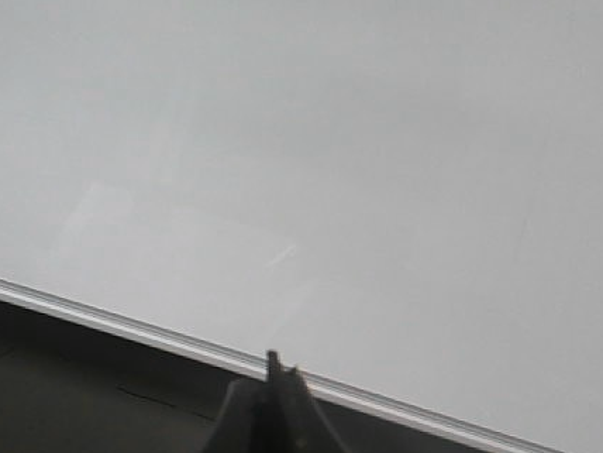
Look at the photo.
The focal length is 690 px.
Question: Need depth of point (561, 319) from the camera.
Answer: 444 mm

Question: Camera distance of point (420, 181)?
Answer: 421 mm

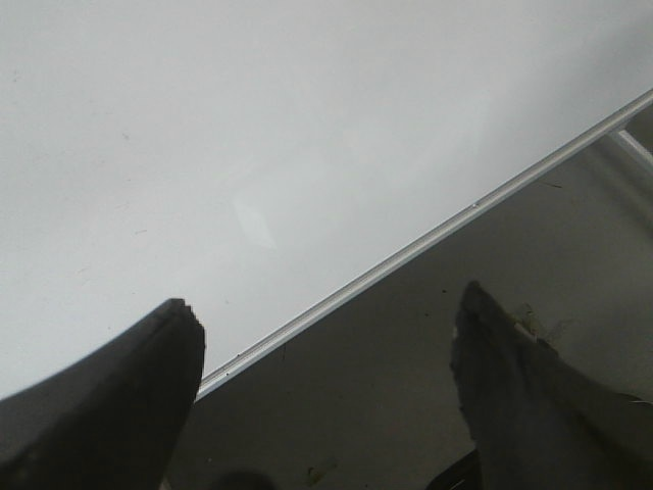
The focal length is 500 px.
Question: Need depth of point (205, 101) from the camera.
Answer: 332 mm

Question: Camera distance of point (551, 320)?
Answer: 1115 mm

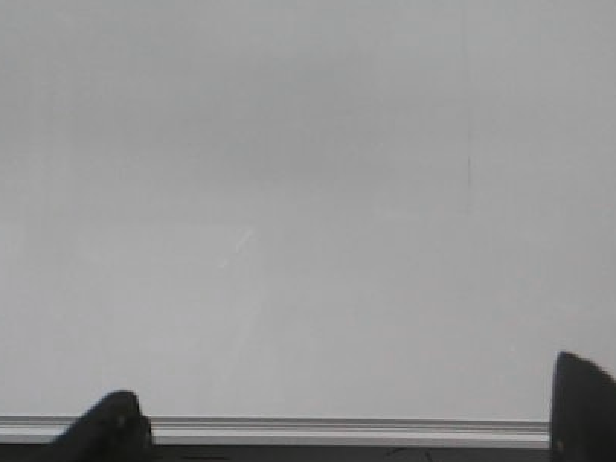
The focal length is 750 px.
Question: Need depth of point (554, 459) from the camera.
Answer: 116 mm

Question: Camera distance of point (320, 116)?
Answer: 326 mm

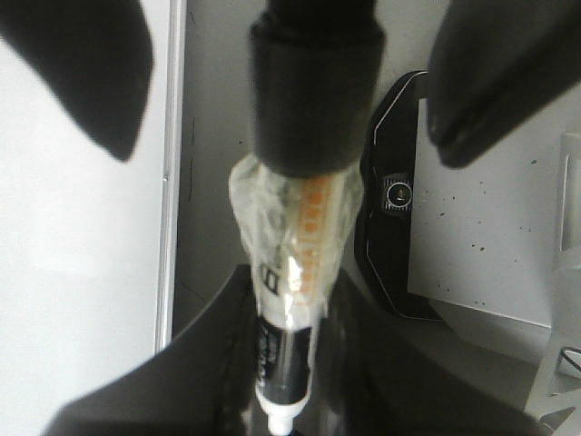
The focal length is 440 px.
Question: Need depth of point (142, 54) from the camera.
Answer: 77 mm

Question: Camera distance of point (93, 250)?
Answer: 346 mm

